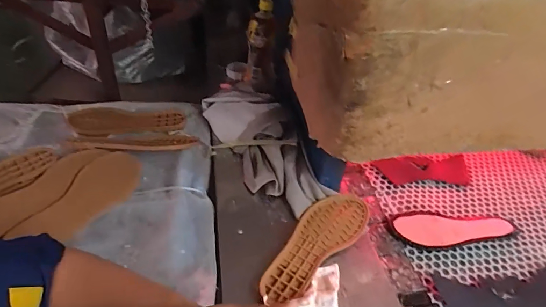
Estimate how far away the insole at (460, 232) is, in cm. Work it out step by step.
Edge pixels: (389, 222), (514, 231)
True size ≈ 22.4 cm
Size in the image = √((514 − 389)² + (231 − 222)²) = 125 px
Focal length ≈ 340 px
Distance = focal length × true size / size in the image = 340 × 22.4 / 125 = 60.9 cm
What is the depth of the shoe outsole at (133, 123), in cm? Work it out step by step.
Edge pixels: (68, 121), (185, 121)
True size ≈ 24.7 cm
Size in the image = 185 − 68 = 117 px
Distance = focal length × true size / size in the image = 340 × 24.7 / 117 = 71.8 cm
